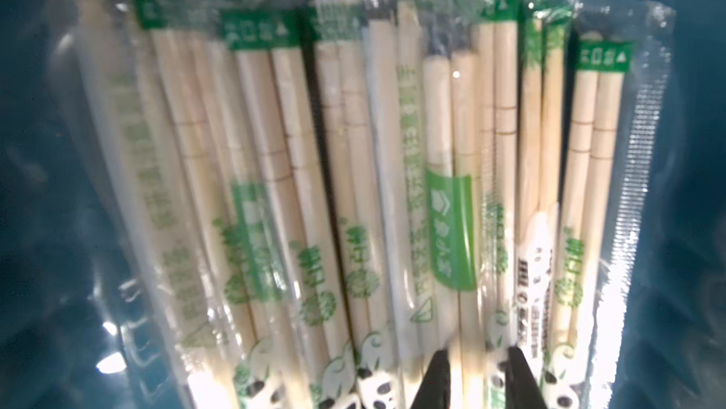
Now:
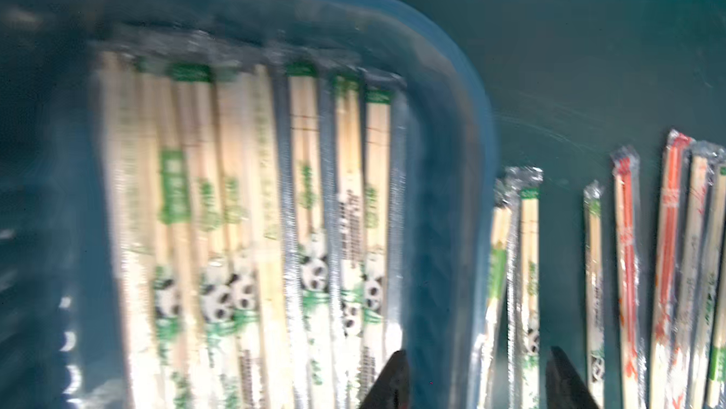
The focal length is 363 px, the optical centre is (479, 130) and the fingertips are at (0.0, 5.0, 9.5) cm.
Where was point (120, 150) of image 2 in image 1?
[137, 186]
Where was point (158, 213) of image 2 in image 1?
[226, 288]
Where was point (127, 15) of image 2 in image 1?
out of view
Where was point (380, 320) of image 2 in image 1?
out of view
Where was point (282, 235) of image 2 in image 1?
[443, 313]
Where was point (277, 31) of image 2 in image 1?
out of view
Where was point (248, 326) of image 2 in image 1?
out of view
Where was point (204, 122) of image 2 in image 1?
[297, 129]
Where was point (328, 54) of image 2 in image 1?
out of view
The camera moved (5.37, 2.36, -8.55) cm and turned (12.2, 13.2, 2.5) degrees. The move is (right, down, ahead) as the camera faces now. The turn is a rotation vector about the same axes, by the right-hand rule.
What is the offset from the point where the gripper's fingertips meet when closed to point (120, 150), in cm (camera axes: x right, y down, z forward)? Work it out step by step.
Match in image 1: (137, 186)
Lens distortion: small
Without the rotation = (137, 186) rotated by (-12.2, -13.2, -2.5) degrees = (-104, 328)
Shift in x = -104 - 120 = -224 px
Pixels from centre = -104 - 479 = -583 px
Depth = (focal length * move right - pixels from centre * move ahead) / shift = (363 * 5.37 - (-583) * (-8.55)) / (-224) = (1949.31 - 4984.65) / (-224) = -3035.34 / (-224) = 13.6 cm
Right of the camera = (x - centre x) * depth / focal length = (120 - 479) * 13.6 / 363 = -13.5 cm
Down from the camera = (y - centre y) * depth / focal length = (150 - 130) * 13.6 / 363 = 0.7 cm
From the fingertips = (right, down, depth) - fingertips = (-13.5, 0.7, 13.6) - (0.0, 5.0, 9.5) = (-13.5, -4.3, 4.1) cm
Between the fingers? no
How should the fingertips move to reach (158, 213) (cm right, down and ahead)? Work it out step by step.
Match in image 1: (226, 288)
Lens distortion: small
Without the rotation = (226, 288) rotated by (-12.2, -13.2, -2.5) degrees = (28, 468)
Shift in y = 468 - 213 = 255 px
Pixels from centre = 468 - 130 = 338 px
Depth = (focal length * move down - pixels from centre * move ahead) / shift = (363 * 2.36 - 338 * (-8.55)) / 255 = (856.68 - (-2889.9)) / 255 = 3746.58 / 255 = 14.7 cm
Right of the camera ≈ -13.0 cm
Down from the camera ≈ 3.1 cm
From the fingertips = (right, down, depth) - fingertips = (-13.0, 3.1, 14.7) - (0.0, 5.0, 9.5) = (-13.0, -1.9, 5.2) cm
Between the fingers? no
